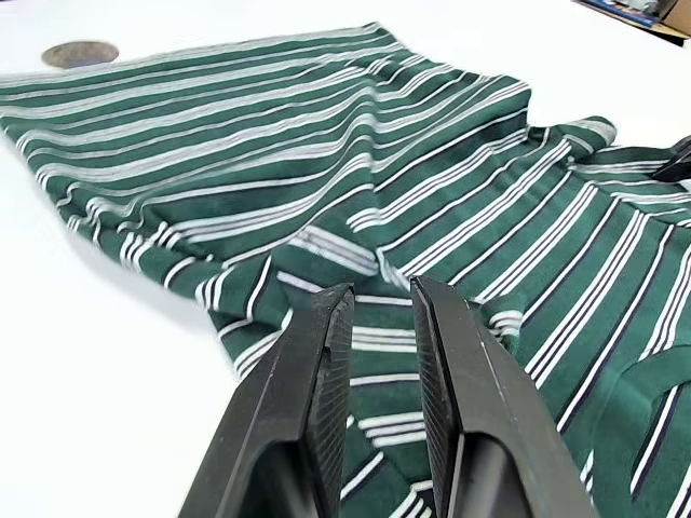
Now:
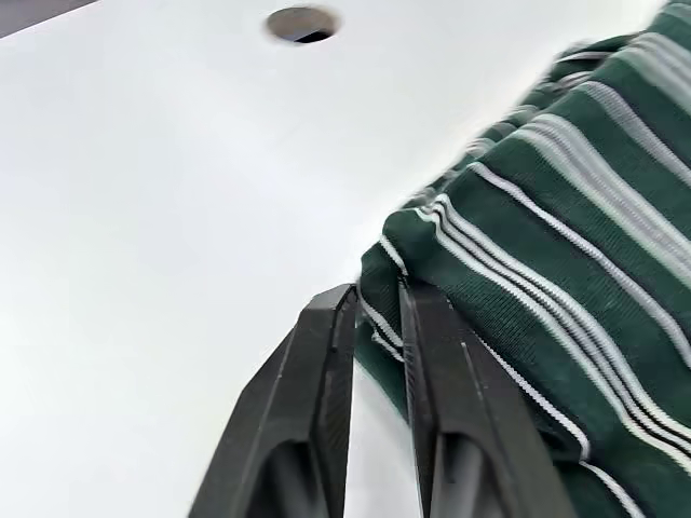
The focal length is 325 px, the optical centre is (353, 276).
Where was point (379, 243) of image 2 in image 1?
moved
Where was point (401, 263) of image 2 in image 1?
moved
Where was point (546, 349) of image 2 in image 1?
moved
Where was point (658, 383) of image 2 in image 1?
moved
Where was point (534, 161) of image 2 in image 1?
moved
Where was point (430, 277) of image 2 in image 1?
moved
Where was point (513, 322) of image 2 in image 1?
moved
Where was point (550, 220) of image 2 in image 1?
moved
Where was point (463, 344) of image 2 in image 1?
on the gripper
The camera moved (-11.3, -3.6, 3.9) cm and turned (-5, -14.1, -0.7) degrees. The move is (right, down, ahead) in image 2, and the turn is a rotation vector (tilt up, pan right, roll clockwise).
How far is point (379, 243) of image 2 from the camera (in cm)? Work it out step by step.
In image 1: it moved, so can't triangulate
Depth ≈ 9.7 cm
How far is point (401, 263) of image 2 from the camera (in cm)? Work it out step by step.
In image 1: it moved, so can't triangulate
Depth ≈ 9.3 cm
